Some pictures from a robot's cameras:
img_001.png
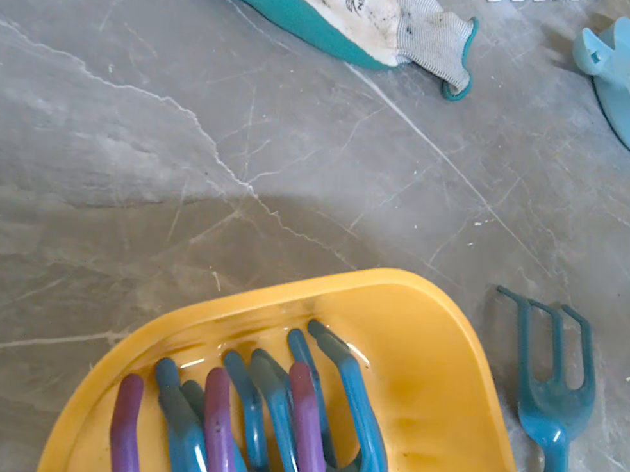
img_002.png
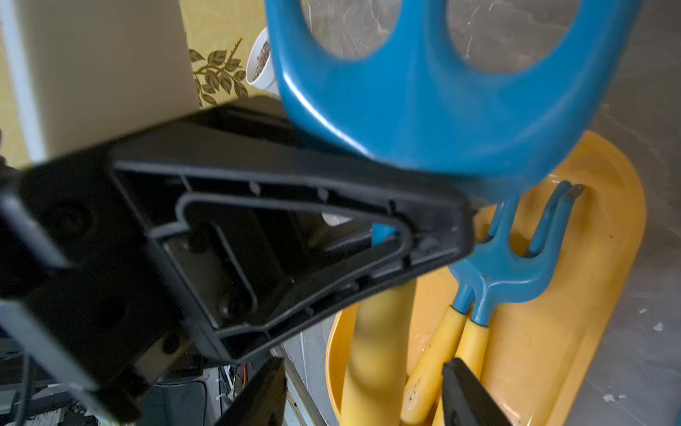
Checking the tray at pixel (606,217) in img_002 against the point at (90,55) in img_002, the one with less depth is the point at (90,55) in img_002.
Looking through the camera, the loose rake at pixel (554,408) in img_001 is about 10.3 inches away.
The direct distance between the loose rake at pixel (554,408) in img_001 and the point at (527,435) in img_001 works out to 1.1 inches.
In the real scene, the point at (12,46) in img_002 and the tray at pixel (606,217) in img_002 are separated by 11.0 inches, point to point.
